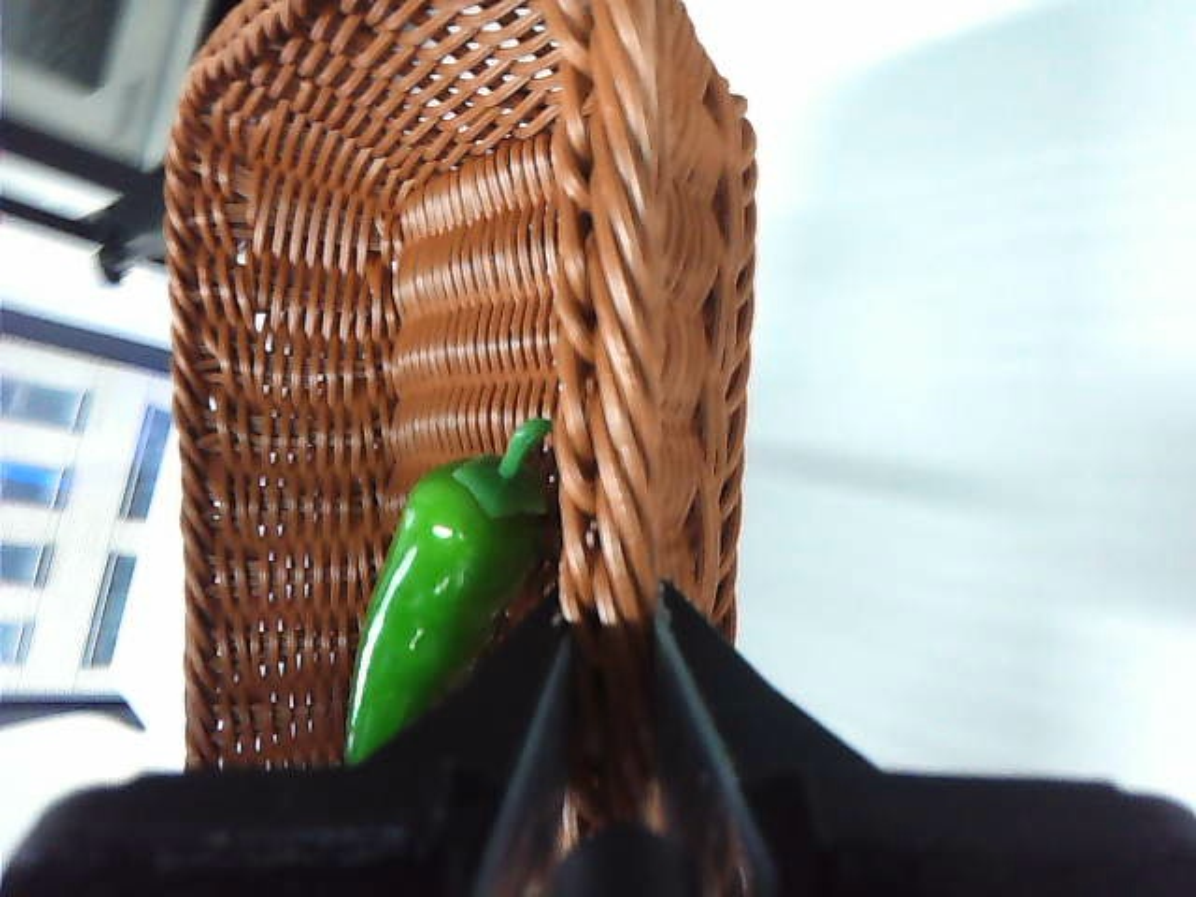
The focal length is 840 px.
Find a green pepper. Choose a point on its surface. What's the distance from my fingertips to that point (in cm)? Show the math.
Where the fingertips would meet: pixel (619, 648), depth ≈ 12.3 cm
Green pepper: pixel (440, 598), depth ≈ 19.1 cm
Forward = object depth - fingertip depth = 19.1 - 12.3 = 6.8 cm
Right of the fingertips ≈ -4.0 cm
Down from the fingertips ≈ 0.5 cm
Total distance = sqrt(forward^2 + right^2 + down^2) = sqrt(6.8^2 + (-4.0)^2 + 0.5^2) = 7.9 cm
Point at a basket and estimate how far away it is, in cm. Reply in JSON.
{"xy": [320, 374], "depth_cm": 26.4}
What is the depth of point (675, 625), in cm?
11.3
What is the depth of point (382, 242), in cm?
27.3
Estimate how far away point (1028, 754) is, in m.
0.248
